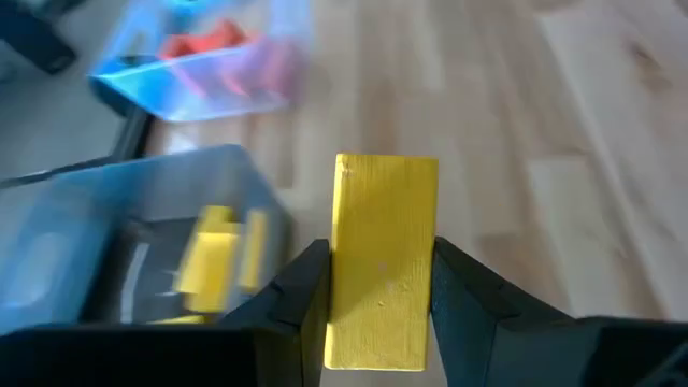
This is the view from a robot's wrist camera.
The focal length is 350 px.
1. For this photo, is the yellow bar at pixel (383, 258) or the spot at pixel (672, 23) closer to the camera?
yellow bar at pixel (383, 258)
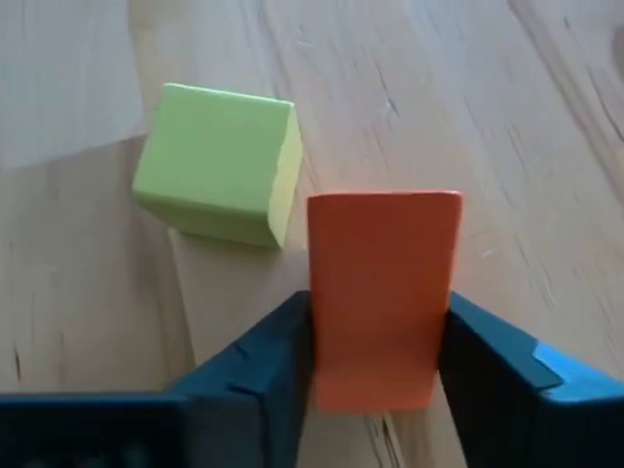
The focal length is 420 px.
2. For this photo, is the spot at pixel (16, 183) or the green cube at pixel (221, 161) closer to the camera?
green cube at pixel (221, 161)
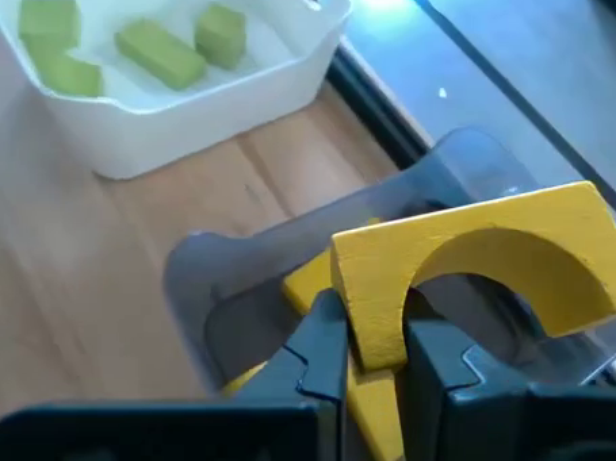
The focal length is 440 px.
3. For this photo, is the grey bin at pixel (220, 283) or the yellow arch block at pixel (492, 267) closer to the camera?
yellow arch block
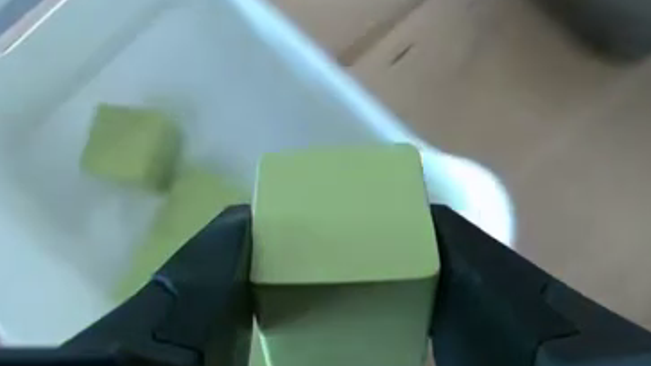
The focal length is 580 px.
4. For this photo, is the spot at pixel (490, 22) or the green block at pixel (343, 259) closer to the camera?
green block at pixel (343, 259)
